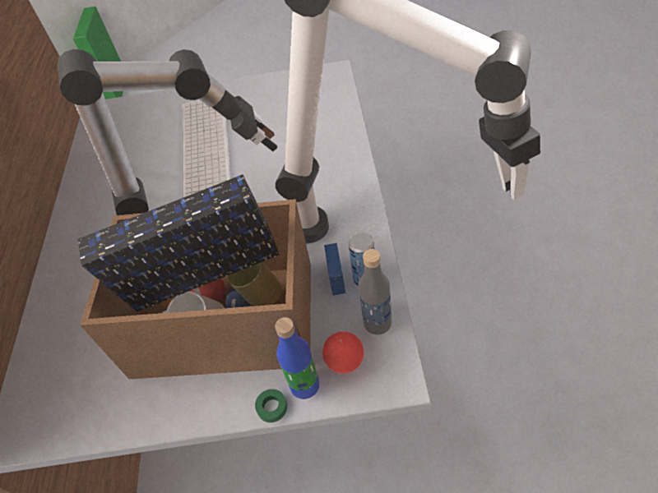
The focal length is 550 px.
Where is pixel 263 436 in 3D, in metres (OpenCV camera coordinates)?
(-0.214, 0.622, 1.806)

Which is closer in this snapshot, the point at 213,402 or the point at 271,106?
the point at 213,402

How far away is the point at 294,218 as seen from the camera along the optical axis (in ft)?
3.539

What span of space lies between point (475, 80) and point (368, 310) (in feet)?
1.542

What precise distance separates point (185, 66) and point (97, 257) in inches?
15.60

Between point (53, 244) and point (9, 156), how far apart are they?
237 millimetres

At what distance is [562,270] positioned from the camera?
207.2cm

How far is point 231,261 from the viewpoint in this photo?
1040 mm

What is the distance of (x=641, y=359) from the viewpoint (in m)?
1.822

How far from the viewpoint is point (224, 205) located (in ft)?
2.989

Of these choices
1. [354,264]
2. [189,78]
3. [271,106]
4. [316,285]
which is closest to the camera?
[189,78]

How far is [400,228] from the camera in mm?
2289

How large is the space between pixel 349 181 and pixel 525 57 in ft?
2.169

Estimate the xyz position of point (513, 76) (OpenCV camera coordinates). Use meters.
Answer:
(0.275, -0.253, 0.823)

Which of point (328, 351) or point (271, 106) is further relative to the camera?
point (271, 106)

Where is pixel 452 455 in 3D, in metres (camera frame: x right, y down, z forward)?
(0.381, 0.644, 1.701)

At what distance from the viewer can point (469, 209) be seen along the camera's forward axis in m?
2.310

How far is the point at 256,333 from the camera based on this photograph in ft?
3.309

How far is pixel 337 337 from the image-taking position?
1.069m

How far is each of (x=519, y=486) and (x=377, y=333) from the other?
85.0 centimetres

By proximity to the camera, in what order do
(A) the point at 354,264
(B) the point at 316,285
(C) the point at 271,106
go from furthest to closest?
(C) the point at 271,106 → (B) the point at 316,285 → (A) the point at 354,264

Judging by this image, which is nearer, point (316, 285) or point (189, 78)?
point (189, 78)

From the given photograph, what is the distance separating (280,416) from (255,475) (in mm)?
801
